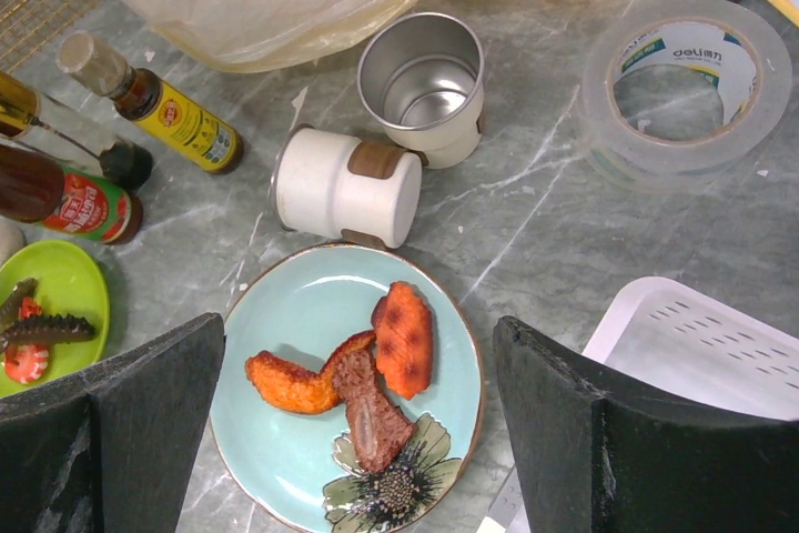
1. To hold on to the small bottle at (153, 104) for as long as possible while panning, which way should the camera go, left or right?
Left.
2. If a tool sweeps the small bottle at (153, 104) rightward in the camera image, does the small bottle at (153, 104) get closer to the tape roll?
Yes.
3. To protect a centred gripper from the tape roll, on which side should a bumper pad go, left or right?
Right.
